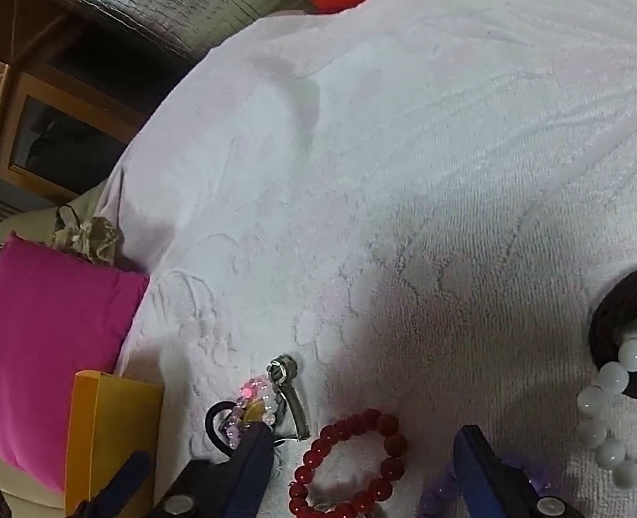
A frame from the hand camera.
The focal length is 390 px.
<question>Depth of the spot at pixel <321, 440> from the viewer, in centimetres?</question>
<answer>Maybe 16.4 centimetres.</answer>
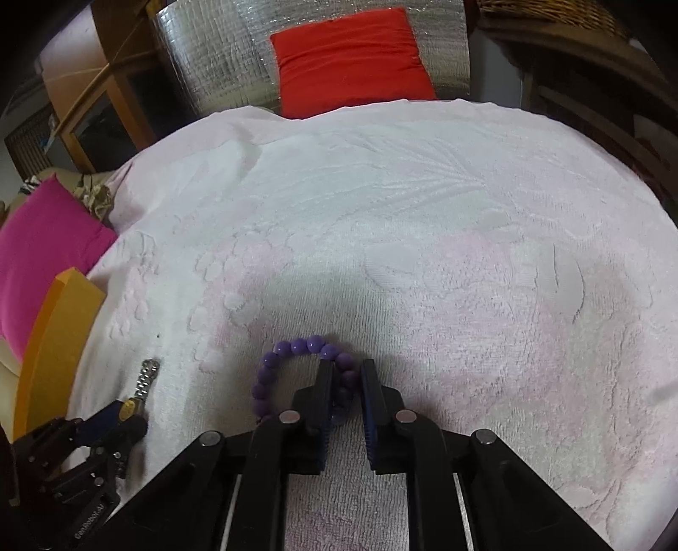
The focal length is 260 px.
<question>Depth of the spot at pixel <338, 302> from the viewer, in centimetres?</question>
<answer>Maybe 15.0 centimetres.</answer>
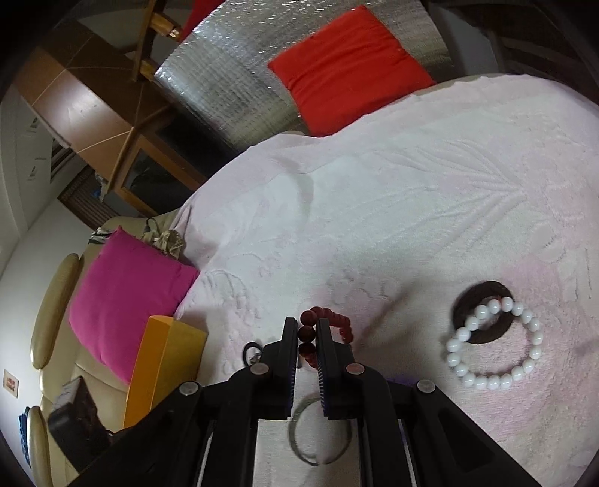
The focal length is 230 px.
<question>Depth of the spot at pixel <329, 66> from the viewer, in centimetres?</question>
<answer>Maybe 47.6 centimetres.</answer>
